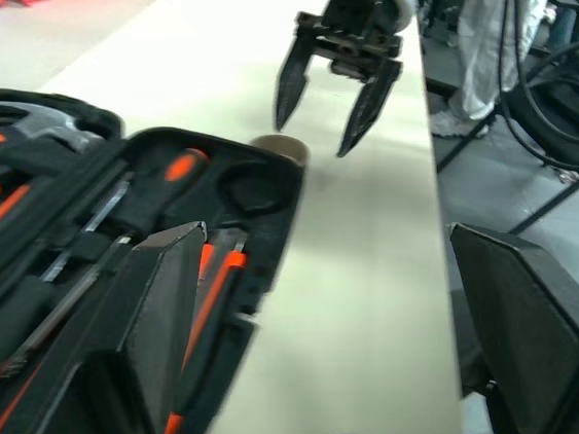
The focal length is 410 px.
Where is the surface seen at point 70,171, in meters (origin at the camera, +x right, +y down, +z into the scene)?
(-0.140, -0.029, 0.259)

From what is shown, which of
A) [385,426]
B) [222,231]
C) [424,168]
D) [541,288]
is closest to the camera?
[541,288]

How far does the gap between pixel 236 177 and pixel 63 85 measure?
0.205 metres

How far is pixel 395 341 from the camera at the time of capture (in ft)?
0.729

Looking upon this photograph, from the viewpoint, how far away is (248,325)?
0.684 feet

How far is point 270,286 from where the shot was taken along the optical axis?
9.13 inches

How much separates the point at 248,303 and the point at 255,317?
0.011m

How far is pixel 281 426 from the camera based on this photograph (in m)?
0.184

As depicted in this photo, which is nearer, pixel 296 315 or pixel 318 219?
pixel 296 315

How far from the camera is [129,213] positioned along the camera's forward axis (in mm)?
248

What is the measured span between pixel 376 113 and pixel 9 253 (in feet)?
0.795

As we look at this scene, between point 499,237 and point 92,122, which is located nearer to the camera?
point 499,237

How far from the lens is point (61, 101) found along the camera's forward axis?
0.325 meters

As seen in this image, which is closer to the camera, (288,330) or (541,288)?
(541,288)

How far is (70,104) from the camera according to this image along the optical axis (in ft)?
1.064

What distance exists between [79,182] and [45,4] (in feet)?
1.335

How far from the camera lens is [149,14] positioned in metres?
0.525

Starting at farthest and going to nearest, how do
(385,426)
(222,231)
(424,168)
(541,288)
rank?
1. (424,168)
2. (222,231)
3. (385,426)
4. (541,288)

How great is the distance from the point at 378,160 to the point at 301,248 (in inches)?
4.94

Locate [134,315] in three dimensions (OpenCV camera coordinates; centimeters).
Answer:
(-2.4, 1.5, 6.2)

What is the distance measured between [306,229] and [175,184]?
0.094m

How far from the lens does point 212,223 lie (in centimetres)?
25.5

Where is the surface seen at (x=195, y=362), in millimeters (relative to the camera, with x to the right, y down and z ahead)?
(-44, 68, 188)
